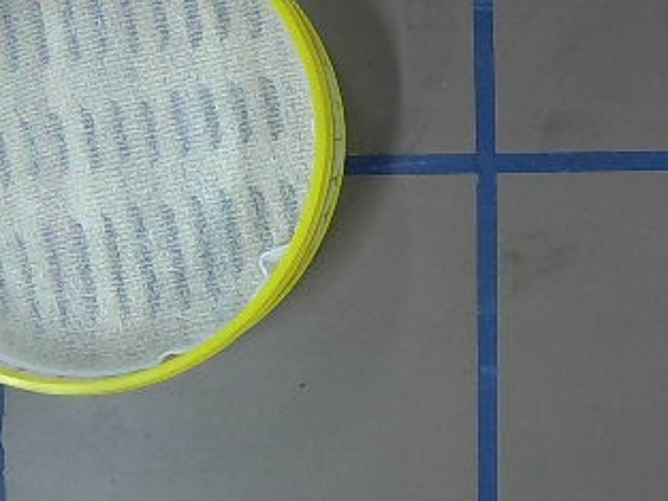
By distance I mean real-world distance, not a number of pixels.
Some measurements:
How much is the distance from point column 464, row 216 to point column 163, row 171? Close to 14.6 cm.
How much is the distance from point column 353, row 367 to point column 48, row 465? Close to 15.8 cm.
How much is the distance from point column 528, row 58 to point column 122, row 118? Close to 19.6 cm.
